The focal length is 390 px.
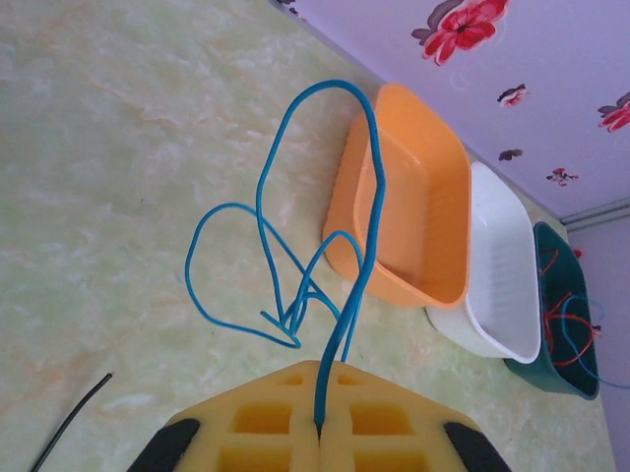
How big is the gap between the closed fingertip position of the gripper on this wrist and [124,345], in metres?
0.207

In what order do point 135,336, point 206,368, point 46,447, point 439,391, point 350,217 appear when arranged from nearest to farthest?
point 46,447
point 135,336
point 206,368
point 350,217
point 439,391

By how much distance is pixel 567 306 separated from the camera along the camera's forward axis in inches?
24.67

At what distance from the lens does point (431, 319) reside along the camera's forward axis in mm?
449

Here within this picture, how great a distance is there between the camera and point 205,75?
359mm

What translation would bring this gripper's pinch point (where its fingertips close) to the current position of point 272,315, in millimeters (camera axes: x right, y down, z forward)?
(-38, 38, 234)

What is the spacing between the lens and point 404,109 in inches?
18.34

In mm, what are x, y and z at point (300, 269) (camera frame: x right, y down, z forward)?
(-13, 32, 359)

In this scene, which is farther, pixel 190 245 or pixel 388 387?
pixel 190 245

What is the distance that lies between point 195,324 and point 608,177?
2.710 feet

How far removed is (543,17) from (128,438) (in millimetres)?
616

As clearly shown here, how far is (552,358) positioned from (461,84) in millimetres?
448

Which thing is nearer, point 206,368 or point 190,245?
point 206,368

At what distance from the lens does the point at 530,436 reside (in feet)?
1.703

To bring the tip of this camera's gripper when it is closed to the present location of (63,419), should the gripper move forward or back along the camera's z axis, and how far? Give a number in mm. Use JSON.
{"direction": "forward", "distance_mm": 128}

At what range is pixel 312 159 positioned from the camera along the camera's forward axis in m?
0.414

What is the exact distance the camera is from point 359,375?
0.081 meters

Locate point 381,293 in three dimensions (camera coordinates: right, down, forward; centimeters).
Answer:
(6.6, 5.7, 38.3)

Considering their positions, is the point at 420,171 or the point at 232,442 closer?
the point at 232,442

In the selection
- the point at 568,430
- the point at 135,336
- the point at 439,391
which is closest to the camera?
the point at 135,336

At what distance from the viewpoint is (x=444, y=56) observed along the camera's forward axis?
1.765ft

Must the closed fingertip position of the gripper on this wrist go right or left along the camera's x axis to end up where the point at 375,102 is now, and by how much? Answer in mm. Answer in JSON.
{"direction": "right", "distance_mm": 62}

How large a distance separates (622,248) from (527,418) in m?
0.506

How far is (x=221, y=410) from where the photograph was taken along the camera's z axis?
0.067m

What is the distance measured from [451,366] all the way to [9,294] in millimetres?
431

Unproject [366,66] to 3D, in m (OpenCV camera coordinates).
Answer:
(0.075, -0.246, 0.559)

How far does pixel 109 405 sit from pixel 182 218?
138 millimetres
